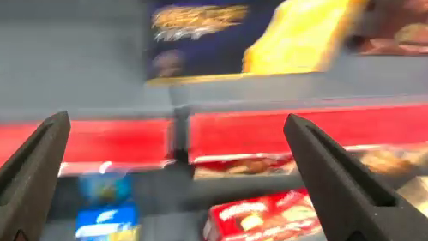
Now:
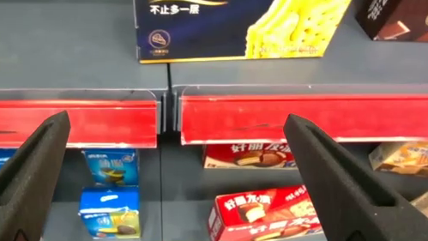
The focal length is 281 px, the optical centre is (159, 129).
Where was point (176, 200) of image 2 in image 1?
[170, 213]
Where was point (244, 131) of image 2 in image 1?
[248, 146]
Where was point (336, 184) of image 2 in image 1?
on the gripper
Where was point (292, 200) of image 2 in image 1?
[283, 205]
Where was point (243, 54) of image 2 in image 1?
[241, 73]
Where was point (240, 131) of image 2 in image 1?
[245, 146]
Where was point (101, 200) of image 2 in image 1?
[98, 218]
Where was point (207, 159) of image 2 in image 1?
[197, 170]
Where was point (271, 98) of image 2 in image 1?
[272, 114]
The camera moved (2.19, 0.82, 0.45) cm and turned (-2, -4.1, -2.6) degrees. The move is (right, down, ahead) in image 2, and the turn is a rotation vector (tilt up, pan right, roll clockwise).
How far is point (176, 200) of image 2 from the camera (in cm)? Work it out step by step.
Same point in image 1: (170, 213)
Lens distortion: small
With the camera's turn undone = (170, 213) rotated by (2, 4.1, 2.6) degrees = (186, 204)
Disparity in x = 186 − 176 = 10 px
Pixels from centre = 186 − 159 = 27 px
Depth = (focal length × move right − pixels from centre × move ahead) ÷ disparity = (281 × 2.19 − 27 × 0.45) ÷ 10 = (615.39 − 12.15) ÷ 10 = 603.24 ÷ 10 = 60.3 cm
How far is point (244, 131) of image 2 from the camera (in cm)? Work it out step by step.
Same point in image 1: (248, 146)
Lens distortion: small
With the camera's turn undone = (248, 146) rotated by (2, 4.1, 2.6) degrees = (270, 141)
Disparity in x = 270 − 244 = 26 px
Pixels from centre = 270 − 159 = 111 px
Depth = (focal length × move right − pixels from centre × move ahead) ÷ disparity = (281 × 2.19 − 111 × 0.45) ÷ 26 = (615.39 − 49.95) ÷ 26 = 565.44 ÷ 26 = 21.7 cm
